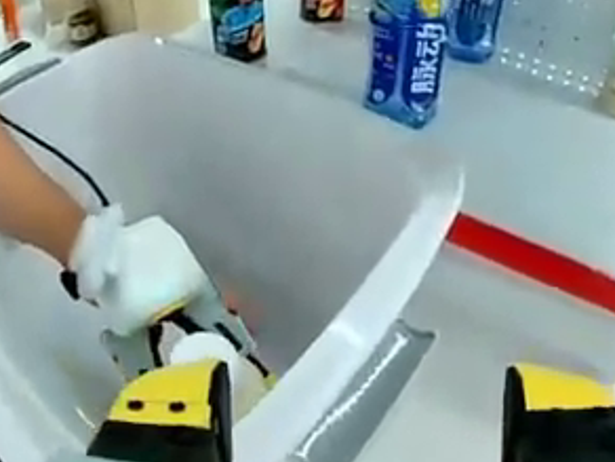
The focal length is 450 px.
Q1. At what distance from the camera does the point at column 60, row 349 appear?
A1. Roughly 41.5 centimeters.

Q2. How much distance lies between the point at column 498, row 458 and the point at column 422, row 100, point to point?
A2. Roughly 33.4 centimeters.

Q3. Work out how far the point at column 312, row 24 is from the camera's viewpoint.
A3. Roughly 60.5 centimeters.

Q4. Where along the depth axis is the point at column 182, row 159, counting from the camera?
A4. Roughly 44.4 centimeters.

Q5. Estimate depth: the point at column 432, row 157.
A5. Roughly 27.6 centimeters.

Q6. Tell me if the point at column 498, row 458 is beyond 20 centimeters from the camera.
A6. Yep.

